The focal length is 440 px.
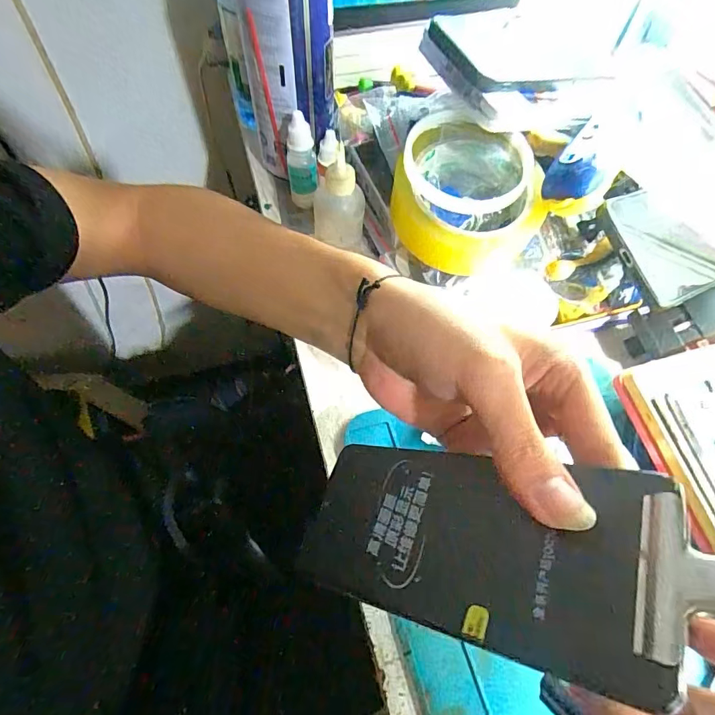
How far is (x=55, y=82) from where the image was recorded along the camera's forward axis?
19.89 inches

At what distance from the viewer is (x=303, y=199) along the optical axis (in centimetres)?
36.6

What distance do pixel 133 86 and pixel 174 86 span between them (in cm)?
6.1

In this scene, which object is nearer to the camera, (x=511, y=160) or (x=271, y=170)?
(x=511, y=160)

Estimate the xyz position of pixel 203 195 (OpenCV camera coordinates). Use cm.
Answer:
(-11.4, -11.9, 32.7)

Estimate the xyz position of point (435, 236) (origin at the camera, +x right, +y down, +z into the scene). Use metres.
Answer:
(0.051, -0.078, 0.286)

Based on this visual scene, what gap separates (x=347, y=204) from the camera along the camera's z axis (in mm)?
297

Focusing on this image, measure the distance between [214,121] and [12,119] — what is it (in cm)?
22.5

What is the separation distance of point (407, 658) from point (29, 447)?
32.5 centimetres

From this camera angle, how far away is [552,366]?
0.194m

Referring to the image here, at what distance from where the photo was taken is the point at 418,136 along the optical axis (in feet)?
1.006

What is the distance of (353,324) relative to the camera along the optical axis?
0.234 metres

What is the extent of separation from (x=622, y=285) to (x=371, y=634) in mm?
296

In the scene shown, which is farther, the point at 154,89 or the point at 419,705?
the point at 154,89

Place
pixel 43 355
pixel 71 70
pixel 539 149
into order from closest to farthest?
pixel 539 149, pixel 43 355, pixel 71 70

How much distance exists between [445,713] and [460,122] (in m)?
0.356

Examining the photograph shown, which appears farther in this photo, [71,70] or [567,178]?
[71,70]

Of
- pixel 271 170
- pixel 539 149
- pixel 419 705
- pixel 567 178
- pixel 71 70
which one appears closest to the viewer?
pixel 419 705

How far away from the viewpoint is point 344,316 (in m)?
0.239

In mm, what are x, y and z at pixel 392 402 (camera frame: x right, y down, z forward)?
(18, 24, 235)

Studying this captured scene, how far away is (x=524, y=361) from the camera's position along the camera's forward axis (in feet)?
0.653

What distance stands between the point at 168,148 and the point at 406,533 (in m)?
0.672

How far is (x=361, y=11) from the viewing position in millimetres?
380
